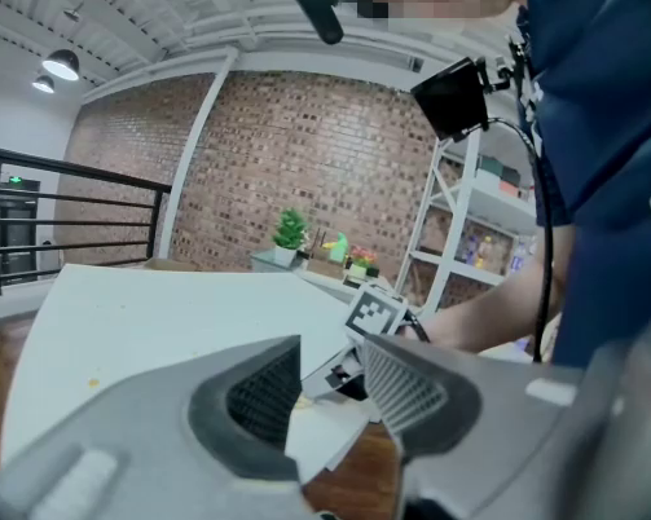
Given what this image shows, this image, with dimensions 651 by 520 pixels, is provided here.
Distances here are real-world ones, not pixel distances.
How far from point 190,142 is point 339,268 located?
69.32 inches

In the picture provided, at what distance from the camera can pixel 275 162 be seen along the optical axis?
147.4 centimetres

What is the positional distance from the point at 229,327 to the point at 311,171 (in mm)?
1367

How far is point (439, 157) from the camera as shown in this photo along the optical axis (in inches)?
48.81

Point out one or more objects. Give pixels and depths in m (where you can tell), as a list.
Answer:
- red brick wall (290, 158): 1.453 m
- potted plant (287, 229): 0.878 m
- black railing (7, 216)

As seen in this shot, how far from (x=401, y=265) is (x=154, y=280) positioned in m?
1.47

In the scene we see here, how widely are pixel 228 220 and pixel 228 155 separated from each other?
0.60 m

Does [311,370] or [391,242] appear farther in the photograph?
[391,242]

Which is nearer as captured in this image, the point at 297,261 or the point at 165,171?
the point at 297,261

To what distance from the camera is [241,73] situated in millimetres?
1378

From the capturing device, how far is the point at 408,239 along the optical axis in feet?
4.70

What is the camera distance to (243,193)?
1545mm

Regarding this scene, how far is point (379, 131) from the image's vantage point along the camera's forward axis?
1331 millimetres

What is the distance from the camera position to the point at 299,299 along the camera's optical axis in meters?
0.65

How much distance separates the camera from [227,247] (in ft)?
5.36

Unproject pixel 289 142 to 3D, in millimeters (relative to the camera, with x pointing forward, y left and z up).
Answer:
(1435, 305, 973)

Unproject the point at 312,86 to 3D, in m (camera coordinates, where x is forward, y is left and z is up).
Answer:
(1.331, 0.117, 1.534)
